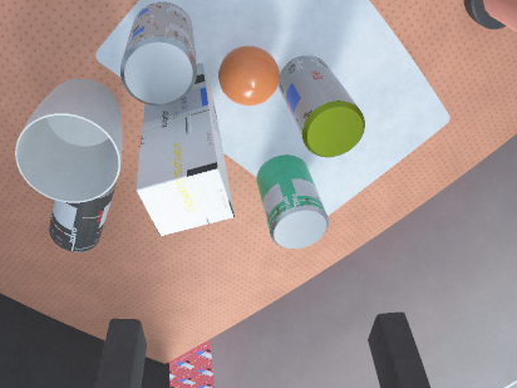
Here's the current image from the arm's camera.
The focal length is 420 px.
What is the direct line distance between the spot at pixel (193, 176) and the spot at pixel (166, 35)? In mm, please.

120 millimeters

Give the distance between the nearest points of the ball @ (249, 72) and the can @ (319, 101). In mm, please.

10 millimeters

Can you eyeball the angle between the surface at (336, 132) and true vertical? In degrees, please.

90°

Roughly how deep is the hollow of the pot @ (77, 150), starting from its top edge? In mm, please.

96 millimeters

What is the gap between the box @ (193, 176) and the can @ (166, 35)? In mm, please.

19 millimeters

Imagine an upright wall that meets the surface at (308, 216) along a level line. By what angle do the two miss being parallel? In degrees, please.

88°

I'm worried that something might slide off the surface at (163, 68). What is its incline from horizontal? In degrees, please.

0°

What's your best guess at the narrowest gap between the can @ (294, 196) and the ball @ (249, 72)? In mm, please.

107 millimeters

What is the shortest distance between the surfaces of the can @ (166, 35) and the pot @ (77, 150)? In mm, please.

54 millimeters

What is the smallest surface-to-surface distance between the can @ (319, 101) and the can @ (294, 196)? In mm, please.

77 millimeters

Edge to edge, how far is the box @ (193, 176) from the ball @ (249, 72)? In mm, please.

13 millimeters

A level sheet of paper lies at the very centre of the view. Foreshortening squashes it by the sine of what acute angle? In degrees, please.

48°

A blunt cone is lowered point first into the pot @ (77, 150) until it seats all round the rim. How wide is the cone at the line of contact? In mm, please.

110 millimeters

